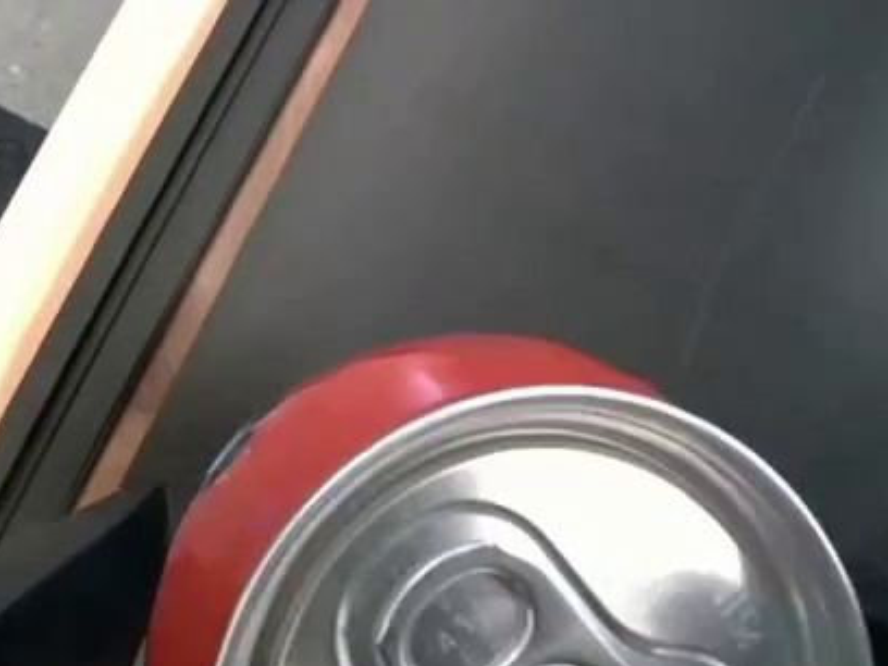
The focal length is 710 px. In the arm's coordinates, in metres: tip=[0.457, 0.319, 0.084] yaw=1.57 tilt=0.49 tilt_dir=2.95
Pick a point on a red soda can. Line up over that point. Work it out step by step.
Red soda can: pixel (514, 543)
Going straight down, the gripper lands at: (409, 522)
Offset right in the image ~ 0.003 m
Offset up in the image ~ -0.001 m
Image right, in the arm's axes = (cos(yaw), sin(yaw)) = (cos(1.57), sin(1.57)) = (0.001, 1.000)
Image up, in the arm's axes = (-sin(yaw), cos(yaw)) = (-1.000, 0.001)
Move = offset right * image right + offset up * image up = 0.003 * (0.001, 1.000) + (-0.001) * (-1.000, 0.001) = (0.001, 0.003) m
New position = tip + move = (0.457, 0.319) + (0.001, 0.003) = (0.458, 0.322) m
Length of the move = sqrt(0.001**2 + 0.003**2) = 0.003 m
Lined up to begin with (within 0.02 m)? 0.003 < 0.02, so yes
